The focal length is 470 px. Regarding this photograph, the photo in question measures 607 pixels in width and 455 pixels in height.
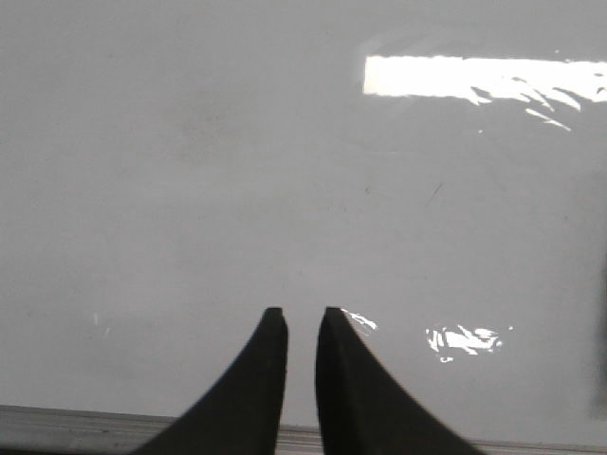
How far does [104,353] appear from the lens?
0.244m

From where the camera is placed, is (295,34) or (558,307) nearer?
(558,307)

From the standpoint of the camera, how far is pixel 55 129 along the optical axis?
258mm

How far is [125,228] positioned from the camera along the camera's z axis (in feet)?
0.827

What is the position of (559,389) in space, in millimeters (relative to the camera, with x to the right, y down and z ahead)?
(128, 91, 237)

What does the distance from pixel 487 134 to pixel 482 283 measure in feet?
0.264

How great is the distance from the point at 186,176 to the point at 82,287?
79mm

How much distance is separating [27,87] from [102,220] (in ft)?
0.283

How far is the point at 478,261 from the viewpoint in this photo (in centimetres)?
24.6

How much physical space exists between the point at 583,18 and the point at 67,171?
29.7cm

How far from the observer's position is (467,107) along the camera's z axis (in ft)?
0.844

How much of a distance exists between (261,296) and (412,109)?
0.130 meters

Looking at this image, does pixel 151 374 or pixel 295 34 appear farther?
pixel 295 34

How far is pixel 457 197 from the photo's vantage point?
25.1 centimetres

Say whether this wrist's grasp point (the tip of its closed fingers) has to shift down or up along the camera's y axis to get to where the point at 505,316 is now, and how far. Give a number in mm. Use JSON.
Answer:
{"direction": "down", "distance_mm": 22}

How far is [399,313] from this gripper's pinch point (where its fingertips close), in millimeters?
139

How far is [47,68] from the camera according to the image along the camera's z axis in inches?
10.31

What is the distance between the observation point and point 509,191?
250mm

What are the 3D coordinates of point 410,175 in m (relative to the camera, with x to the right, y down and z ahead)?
(0.057, -0.018, 0.253)

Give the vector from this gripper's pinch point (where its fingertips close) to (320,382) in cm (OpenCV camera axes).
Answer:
(0.4, 1.1, 0.1)

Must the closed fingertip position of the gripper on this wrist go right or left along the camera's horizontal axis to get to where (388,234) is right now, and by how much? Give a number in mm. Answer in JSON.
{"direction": "right", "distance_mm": 45}

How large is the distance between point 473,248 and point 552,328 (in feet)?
0.181

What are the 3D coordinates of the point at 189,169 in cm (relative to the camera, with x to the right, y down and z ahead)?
(-6.3, -2.1, 25.5)

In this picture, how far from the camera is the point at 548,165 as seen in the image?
25.2 centimetres
